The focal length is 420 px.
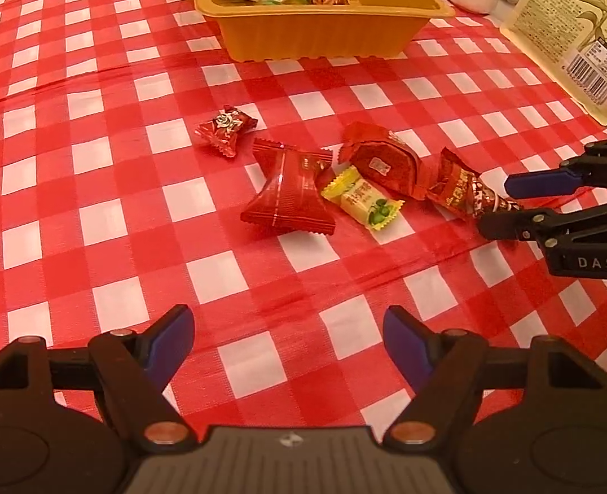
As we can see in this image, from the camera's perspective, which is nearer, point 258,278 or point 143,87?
point 258,278

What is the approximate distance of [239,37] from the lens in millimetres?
293

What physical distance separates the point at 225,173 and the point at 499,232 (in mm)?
179

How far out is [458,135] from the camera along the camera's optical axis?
0.32 m

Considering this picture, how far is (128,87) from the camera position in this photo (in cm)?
28.9

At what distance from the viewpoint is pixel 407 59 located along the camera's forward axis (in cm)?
36.5

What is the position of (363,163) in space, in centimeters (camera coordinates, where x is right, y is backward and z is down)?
(4.0, -27.2, -5.5)

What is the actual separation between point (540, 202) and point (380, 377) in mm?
200

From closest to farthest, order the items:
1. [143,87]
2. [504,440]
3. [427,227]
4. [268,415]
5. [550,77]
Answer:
1. [504,440]
2. [268,415]
3. [427,227]
4. [143,87]
5. [550,77]

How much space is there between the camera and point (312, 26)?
0.976 feet

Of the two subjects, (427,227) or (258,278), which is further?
(427,227)

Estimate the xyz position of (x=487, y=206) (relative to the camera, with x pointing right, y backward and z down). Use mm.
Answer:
(124, -263, -25)

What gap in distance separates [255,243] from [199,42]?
212mm

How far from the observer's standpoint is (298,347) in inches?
8.33

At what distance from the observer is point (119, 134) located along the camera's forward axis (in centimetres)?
26.7

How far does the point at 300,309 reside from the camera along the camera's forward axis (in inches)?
8.73

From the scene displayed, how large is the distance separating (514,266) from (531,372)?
21.0 cm
